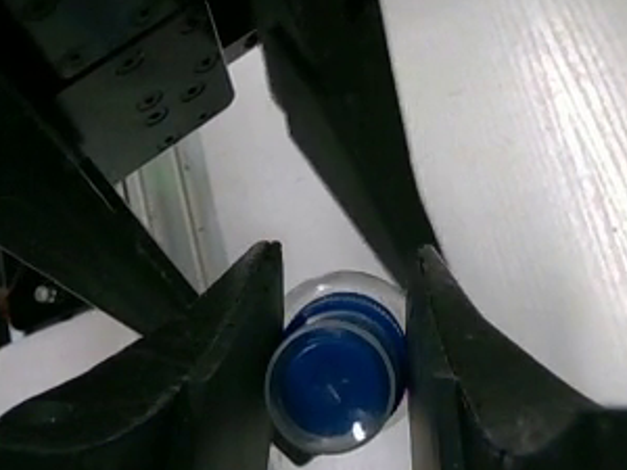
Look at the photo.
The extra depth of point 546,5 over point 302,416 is 32.9cm.
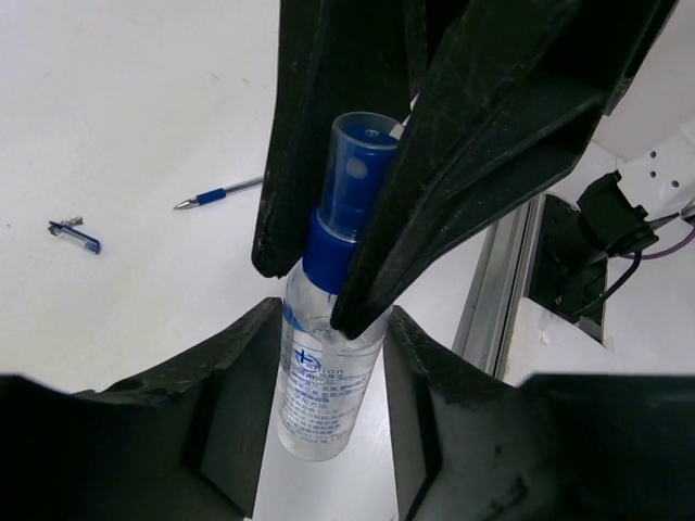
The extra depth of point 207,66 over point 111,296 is 16.6cm.
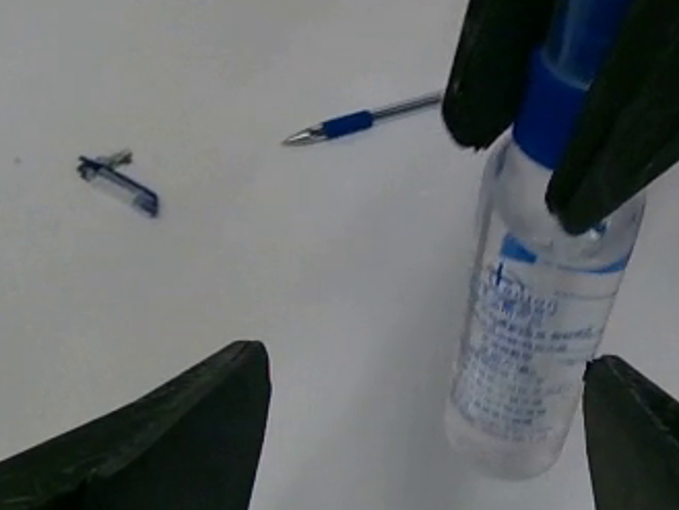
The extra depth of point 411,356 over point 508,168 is 27.1cm.
